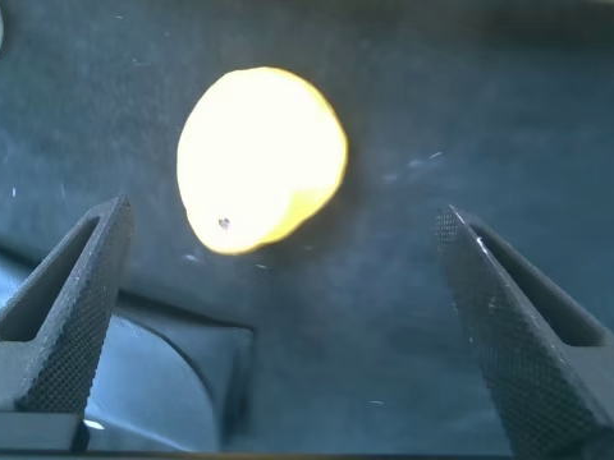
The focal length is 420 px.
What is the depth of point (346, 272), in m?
0.215
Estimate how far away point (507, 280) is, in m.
0.089
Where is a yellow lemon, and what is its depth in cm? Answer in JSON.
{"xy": [260, 153], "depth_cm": 13.6}
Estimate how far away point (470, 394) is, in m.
0.231
